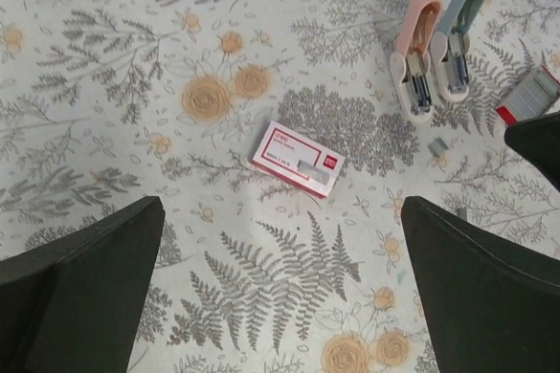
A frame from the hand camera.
How far from the camera would you say the stapler near (451, 37) is?
37.9 centimeters.

